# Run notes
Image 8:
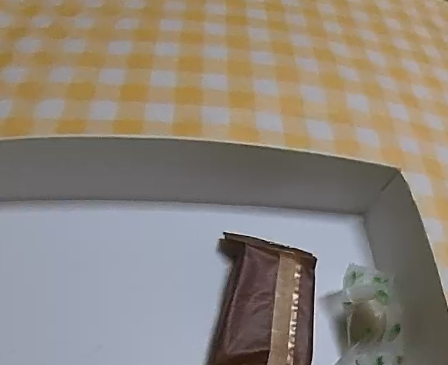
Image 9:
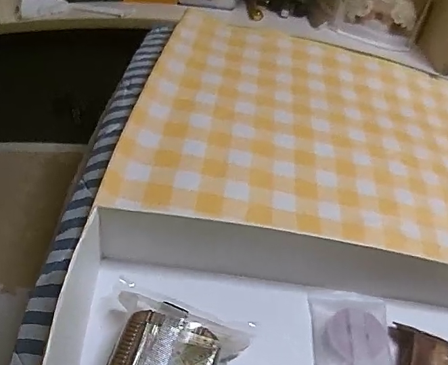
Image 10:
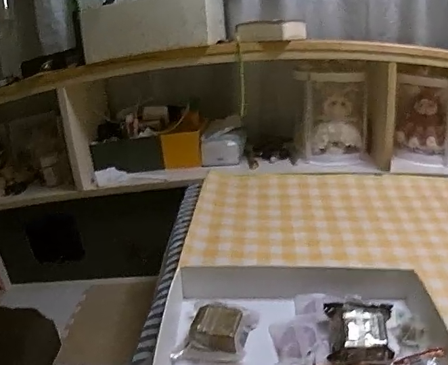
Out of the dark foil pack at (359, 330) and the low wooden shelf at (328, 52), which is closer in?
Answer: dark foil pack
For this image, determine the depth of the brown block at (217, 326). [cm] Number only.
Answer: 44.0
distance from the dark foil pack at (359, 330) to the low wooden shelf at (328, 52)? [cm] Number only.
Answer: 57.8
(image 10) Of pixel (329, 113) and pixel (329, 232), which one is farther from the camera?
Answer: pixel (329, 113)
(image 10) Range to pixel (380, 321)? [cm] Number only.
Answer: 43.2
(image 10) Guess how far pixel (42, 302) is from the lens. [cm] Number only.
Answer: 100.5
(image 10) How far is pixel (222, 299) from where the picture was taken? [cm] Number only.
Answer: 53.4
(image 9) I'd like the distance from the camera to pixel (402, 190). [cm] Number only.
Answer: 38.2
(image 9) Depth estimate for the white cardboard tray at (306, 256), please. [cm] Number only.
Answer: 26.6
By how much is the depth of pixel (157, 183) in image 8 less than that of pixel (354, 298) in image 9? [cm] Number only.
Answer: 4.8
